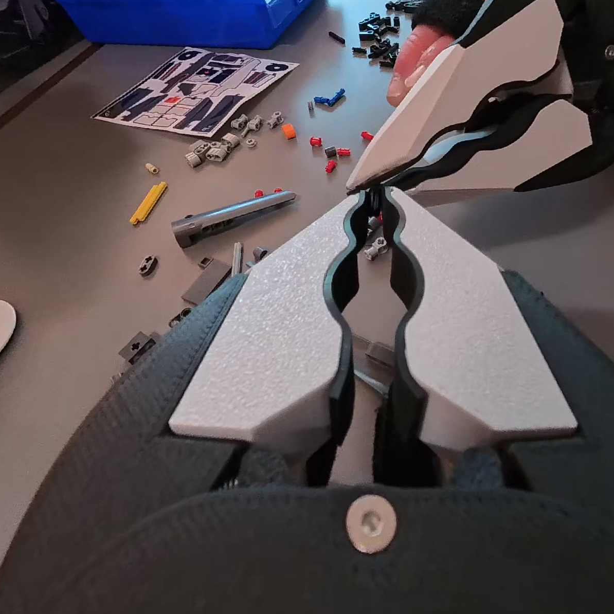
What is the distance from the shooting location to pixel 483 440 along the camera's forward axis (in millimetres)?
63

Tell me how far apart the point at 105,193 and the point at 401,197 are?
1.014 ft

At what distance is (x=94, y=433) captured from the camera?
0.073m

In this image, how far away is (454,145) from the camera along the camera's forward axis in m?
0.149

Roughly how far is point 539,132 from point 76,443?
0.549ft

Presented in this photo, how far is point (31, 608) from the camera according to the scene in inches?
2.29

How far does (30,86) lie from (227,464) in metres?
0.597

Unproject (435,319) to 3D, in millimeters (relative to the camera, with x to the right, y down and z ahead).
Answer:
(26, 2, 81)

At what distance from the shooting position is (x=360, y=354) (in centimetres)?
22.8

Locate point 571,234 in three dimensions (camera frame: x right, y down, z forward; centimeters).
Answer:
(16.9, -4.6, 23.3)

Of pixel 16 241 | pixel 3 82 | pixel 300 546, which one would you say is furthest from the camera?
pixel 3 82

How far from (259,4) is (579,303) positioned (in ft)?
1.356

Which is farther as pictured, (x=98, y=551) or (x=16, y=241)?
(x=16, y=241)

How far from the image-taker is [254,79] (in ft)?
1.307

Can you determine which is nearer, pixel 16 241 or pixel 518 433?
pixel 518 433

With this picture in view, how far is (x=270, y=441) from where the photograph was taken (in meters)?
0.070

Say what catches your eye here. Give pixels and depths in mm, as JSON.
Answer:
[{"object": "grey table", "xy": [549, 277], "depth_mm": 222}, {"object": "yellow axle", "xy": [147, 202], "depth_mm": 331}, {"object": "sticker sheet", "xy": [196, 90], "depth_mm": 415}, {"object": "long grey beam", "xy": [234, 213], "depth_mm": 293}]

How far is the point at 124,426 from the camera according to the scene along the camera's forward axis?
2.90 inches
